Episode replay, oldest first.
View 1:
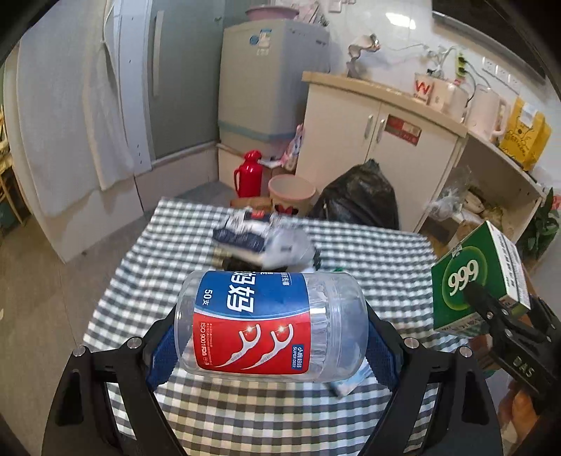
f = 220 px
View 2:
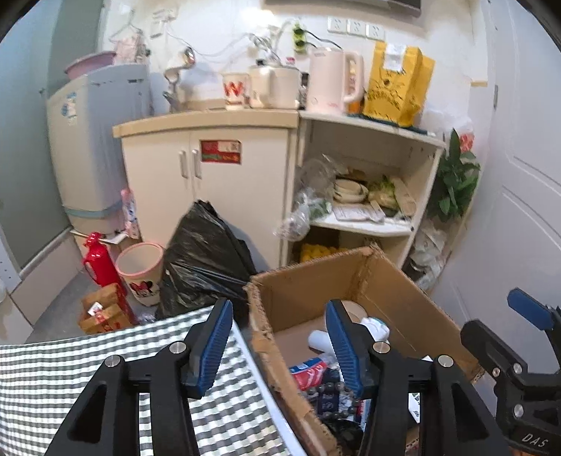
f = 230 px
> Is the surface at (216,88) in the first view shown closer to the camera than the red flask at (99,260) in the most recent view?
Nope
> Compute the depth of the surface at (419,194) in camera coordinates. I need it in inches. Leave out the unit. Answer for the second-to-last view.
28.7
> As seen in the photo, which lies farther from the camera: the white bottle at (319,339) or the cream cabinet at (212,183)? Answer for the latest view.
cream cabinet
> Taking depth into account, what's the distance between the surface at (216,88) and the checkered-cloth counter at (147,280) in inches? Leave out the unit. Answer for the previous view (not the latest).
49.2
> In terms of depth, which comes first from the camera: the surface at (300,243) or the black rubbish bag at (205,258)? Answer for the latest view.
black rubbish bag at (205,258)
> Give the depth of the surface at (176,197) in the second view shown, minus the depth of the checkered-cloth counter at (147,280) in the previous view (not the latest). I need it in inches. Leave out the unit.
21.6
